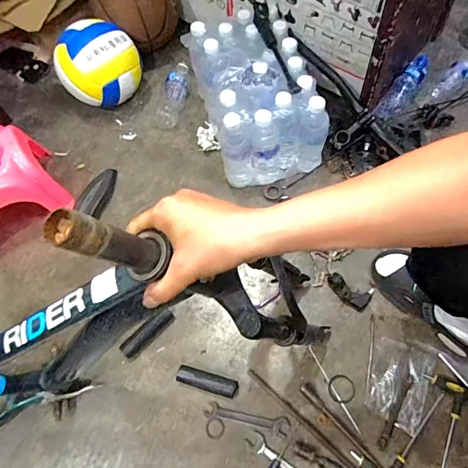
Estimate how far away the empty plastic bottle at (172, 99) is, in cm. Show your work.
Edge pixels: (183, 62), (165, 128)
Real size across the line of sight ≈ 18.7 cm
Size in pixels = sqrt((183 - 165)^2 + (128 - 62)^2) = 68 px
Focal length ≈ 390 px
Depth = focal length * real size / size in pixels = 390 * 18.7 / 68 = 107.2 cm
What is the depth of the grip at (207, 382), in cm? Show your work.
Edge pixels: (176, 372), (238, 391)
Real size across the line of sight ≈ 12.4 cm
Size in pixels = sqrt((238 - 176)^2 + (391 - 372)^2) = 65 px
Depth = focal length * real size / size in pixels = 390 * 12.4 / 65 = 74.4 cm
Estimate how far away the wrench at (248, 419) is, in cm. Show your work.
Edge pixels: (207, 420), (289, 419)
Real size across the line of sight ≈ 15.4 cm
Size in pixels = sqrt((289 - 207)^2 + (420 - 419)^2) = 82 px
Depth = focal length * real size / size in pixels = 390 * 15.4 / 82 = 73.2 cm
